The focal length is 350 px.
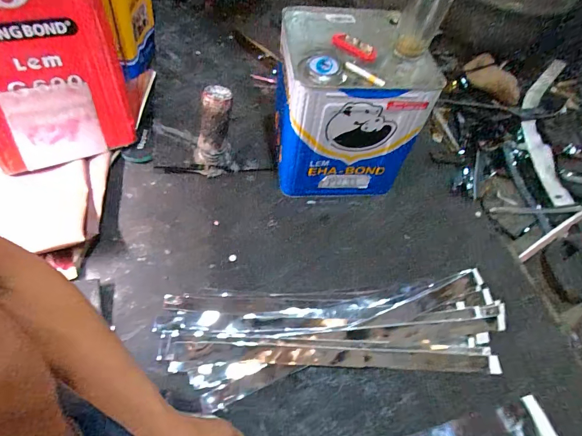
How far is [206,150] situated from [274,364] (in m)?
0.41

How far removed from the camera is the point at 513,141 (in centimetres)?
86.3

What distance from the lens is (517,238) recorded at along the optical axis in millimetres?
721

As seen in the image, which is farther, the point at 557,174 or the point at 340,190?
the point at 557,174

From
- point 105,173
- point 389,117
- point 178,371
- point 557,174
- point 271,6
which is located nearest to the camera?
point 178,371

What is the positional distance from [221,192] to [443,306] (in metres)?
0.46

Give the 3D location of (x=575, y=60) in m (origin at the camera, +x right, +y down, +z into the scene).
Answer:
(0.821, -0.456, 1.032)

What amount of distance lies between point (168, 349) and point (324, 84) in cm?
44.9

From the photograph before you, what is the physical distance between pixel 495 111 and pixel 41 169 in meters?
1.04

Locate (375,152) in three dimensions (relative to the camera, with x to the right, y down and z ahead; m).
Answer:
(0.150, -0.117, 0.630)

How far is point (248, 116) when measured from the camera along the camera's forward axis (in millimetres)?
824

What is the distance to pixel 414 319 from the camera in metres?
0.57

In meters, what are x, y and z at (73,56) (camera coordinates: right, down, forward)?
(-0.352, -0.261, 0.566)

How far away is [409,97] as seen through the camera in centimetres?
54.0

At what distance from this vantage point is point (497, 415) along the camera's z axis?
52.4cm

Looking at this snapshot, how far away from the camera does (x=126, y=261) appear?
0.60 metres

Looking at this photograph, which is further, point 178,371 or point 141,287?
point 141,287

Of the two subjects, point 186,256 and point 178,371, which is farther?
point 186,256

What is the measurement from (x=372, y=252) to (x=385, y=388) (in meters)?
0.23

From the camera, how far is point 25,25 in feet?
1.64

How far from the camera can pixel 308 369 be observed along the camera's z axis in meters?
0.54

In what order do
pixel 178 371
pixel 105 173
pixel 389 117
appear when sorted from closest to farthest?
pixel 178 371 < pixel 389 117 < pixel 105 173

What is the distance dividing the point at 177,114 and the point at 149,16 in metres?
0.33
